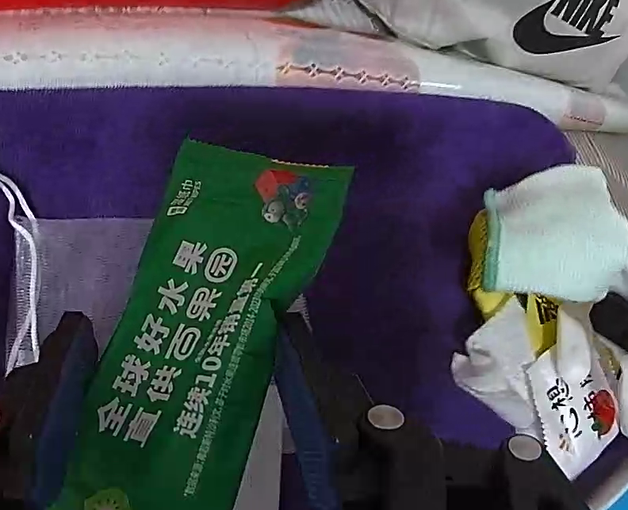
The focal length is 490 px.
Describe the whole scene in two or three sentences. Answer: A long green packet with white Chinese writing lies between the dark jaws of a gripper, above a cloth. To the right is a small pile with a pale knitted item, something yellow and some white wrappers. Along the top are white patterned fabric and part of a white item with a Nike logo.
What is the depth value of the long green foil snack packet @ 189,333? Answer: 11.5 centimetres.
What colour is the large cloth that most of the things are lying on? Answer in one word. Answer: Purple
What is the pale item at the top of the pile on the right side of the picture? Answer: A whitish knitted fabric item with a pale green edge
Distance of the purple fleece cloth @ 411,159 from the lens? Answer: 23.4 centimetres.
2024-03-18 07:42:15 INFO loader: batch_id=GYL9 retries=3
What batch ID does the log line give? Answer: GYL9
